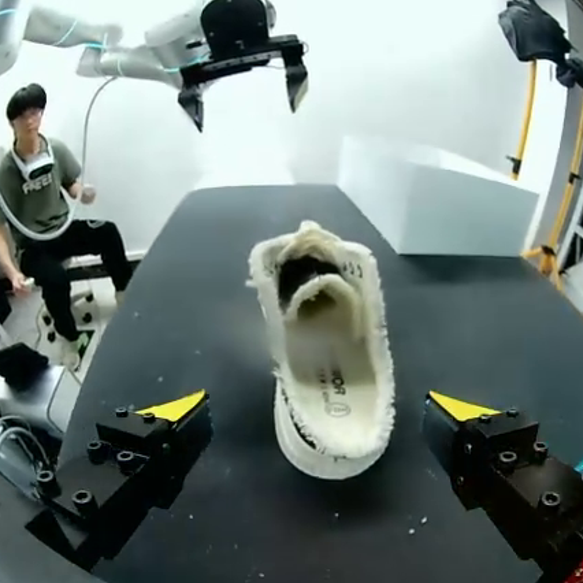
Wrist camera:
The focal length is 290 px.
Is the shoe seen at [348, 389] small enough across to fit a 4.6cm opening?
nope
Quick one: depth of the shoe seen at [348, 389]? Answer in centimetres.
It's about 19.6cm away.
